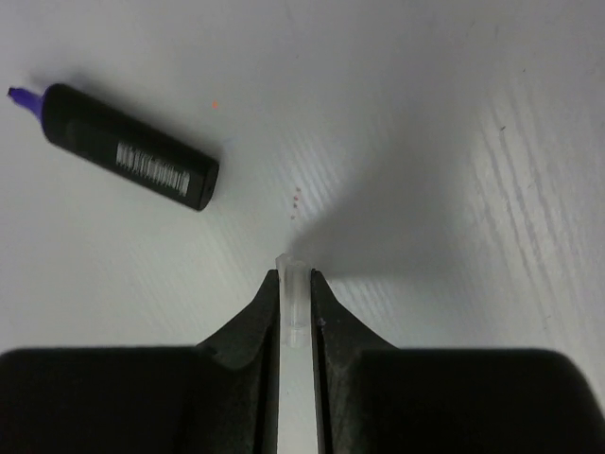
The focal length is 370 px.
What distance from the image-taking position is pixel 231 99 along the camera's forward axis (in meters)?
0.137

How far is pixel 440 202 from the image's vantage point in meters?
0.128

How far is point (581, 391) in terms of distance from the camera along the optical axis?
0.104ft

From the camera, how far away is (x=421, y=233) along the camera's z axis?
134mm

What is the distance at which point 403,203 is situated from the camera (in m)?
0.132

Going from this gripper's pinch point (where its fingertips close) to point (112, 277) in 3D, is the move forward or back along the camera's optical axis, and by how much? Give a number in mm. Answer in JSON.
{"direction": "forward", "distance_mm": 51}

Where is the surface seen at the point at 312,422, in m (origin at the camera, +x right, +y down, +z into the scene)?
(0.006, 0.103, 0.195)

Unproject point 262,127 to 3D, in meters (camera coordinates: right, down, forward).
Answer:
(-0.014, -0.038, 0.138)

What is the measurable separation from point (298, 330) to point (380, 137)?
0.092m

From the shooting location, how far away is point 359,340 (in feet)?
0.264

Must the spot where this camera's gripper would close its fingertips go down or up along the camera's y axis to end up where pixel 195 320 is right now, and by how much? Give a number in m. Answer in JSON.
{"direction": "down", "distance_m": 0.027}

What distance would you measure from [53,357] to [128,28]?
143 mm

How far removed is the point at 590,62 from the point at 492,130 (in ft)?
0.092

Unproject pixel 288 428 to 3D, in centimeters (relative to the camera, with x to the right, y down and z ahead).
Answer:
(-0.7, 11.2, 20.4)

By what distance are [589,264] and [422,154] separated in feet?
0.215

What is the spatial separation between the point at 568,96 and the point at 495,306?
0.243 ft

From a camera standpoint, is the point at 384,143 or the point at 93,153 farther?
the point at 93,153

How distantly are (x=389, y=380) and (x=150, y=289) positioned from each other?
7.16 inches

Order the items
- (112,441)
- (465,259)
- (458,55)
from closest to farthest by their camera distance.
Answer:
(112,441)
(458,55)
(465,259)

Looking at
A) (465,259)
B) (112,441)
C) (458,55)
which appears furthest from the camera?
(465,259)

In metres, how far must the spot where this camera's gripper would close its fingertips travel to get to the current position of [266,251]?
0.020

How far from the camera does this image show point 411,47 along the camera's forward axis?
0.112m

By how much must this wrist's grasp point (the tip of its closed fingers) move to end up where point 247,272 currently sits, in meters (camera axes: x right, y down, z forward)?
(-0.022, 0.000, 0.019)

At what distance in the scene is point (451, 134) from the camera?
0.118 meters

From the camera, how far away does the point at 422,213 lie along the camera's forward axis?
13.1 centimetres

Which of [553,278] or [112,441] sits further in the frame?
[553,278]

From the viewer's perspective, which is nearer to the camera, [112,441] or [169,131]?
[112,441]
